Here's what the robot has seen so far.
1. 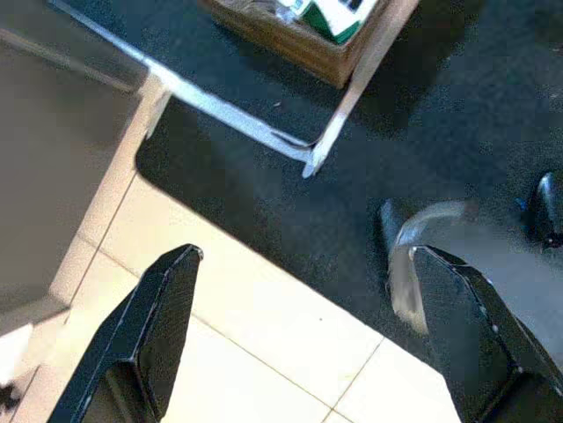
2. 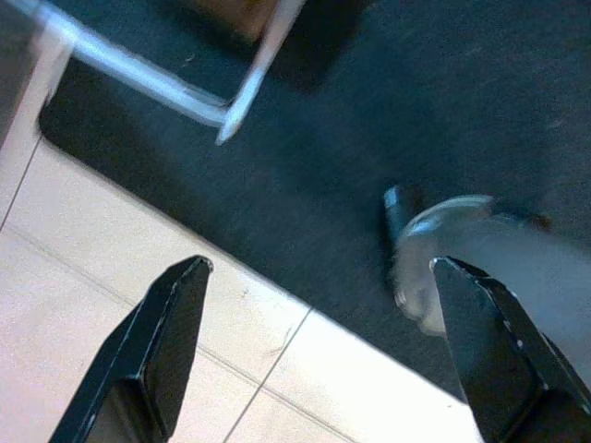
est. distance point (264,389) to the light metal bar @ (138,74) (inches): 23.8
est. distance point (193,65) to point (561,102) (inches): 22.6
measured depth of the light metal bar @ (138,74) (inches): 24.3
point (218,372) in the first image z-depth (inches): 27.6
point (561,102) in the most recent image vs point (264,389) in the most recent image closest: point (561,102) in the most recent image
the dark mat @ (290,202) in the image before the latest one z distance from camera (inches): 25.5
